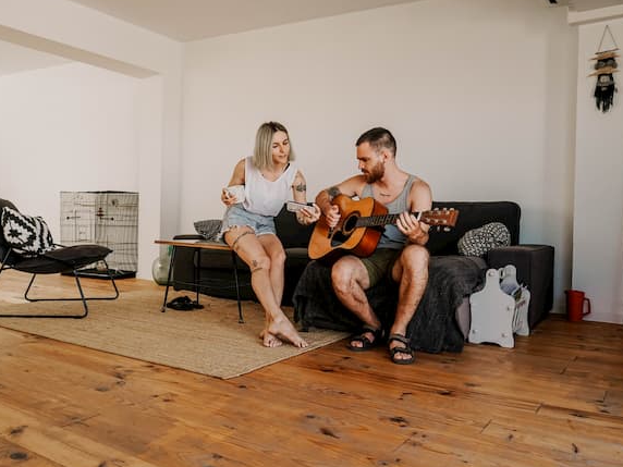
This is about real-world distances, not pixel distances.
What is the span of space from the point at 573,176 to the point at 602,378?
2.03 m

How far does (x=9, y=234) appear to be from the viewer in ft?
11.4

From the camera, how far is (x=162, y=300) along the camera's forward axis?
4.41 m

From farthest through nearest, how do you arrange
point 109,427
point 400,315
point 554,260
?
point 554,260
point 400,315
point 109,427

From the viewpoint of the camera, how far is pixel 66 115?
6.81 meters

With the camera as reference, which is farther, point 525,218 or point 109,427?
point 525,218

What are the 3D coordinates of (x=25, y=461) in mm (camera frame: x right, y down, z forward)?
(-773, 615, 1506)

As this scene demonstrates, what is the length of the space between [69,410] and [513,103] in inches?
146

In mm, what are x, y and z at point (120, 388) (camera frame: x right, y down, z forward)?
(-754, 609, 2195)

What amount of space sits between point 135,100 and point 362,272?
4341 millimetres

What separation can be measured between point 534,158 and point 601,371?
2.05m

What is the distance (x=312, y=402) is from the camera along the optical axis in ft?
6.75

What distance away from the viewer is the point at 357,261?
2.87 meters

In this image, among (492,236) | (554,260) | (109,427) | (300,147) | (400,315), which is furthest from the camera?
(300,147)

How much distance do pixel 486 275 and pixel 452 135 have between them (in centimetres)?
176

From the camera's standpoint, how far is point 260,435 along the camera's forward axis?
1.73m

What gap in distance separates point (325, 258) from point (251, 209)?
54 centimetres

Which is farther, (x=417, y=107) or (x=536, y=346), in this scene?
(x=417, y=107)

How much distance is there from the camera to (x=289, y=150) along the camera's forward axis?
10.3ft

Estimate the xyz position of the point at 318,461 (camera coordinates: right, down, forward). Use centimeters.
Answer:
(2, 63, 156)

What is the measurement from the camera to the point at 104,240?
20.4ft

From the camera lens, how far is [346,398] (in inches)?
82.6
